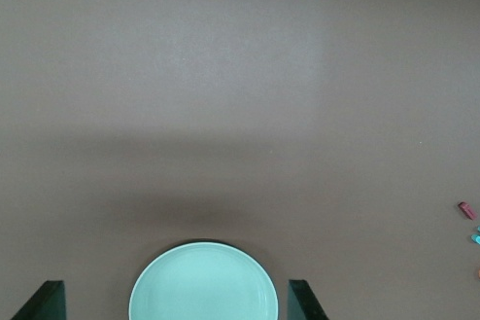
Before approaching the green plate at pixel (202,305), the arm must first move 1.2 cm right and 18.8 cm down.
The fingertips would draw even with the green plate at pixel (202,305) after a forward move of 33.8 cm.
